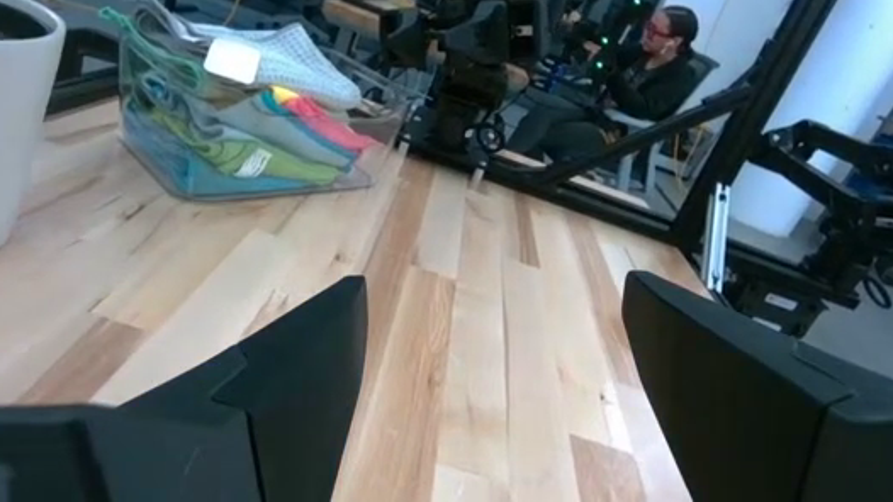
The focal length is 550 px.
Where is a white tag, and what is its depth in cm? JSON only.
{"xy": [231, 61], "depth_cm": 41.0}
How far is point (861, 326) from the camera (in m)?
3.02
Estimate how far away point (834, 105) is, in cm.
382.5
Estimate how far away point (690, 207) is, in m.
0.77
